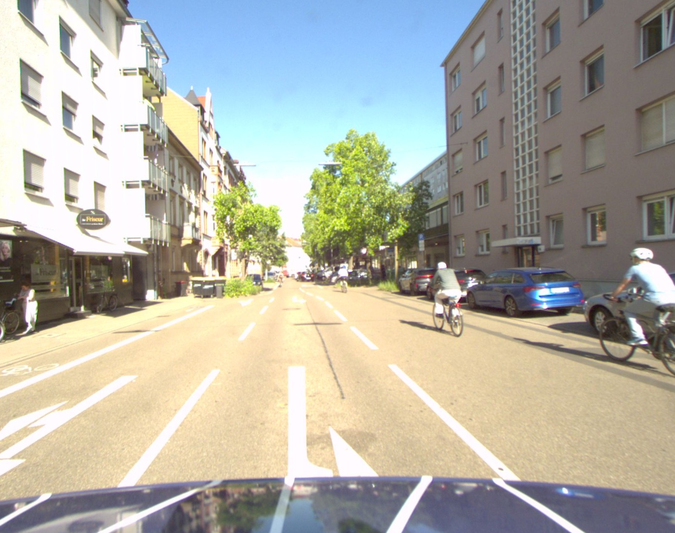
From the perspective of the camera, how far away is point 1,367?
7268mm

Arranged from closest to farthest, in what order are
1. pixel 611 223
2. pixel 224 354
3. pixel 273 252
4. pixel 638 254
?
pixel 224 354 < pixel 638 254 < pixel 611 223 < pixel 273 252

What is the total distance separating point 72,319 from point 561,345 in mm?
15014

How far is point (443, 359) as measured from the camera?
7642 mm

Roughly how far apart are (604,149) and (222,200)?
851 inches

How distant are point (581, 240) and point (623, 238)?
1.96m

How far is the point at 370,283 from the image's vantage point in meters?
37.0

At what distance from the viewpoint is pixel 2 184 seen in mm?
10528

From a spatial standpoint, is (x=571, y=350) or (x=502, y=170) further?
(x=502, y=170)

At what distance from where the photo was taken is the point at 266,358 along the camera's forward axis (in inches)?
304

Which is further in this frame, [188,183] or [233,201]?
[188,183]

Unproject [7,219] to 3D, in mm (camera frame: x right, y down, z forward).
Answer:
(-9584, -1373, 10689)

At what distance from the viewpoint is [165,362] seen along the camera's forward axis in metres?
7.44

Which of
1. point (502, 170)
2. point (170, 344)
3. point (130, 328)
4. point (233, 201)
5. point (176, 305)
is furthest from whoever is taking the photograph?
point (233, 201)

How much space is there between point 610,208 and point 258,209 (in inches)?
761

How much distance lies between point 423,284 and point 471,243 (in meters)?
5.65

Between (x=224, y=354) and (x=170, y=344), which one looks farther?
(x=170, y=344)

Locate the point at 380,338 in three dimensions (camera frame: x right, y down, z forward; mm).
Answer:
(951, 1731, 9894)

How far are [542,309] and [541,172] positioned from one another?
932cm

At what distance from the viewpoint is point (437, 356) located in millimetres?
7947

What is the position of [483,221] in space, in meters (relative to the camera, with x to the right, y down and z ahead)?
(8.12, -2.56, 24.56)

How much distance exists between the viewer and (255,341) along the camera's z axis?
950cm

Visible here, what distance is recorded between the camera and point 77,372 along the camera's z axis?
689 cm
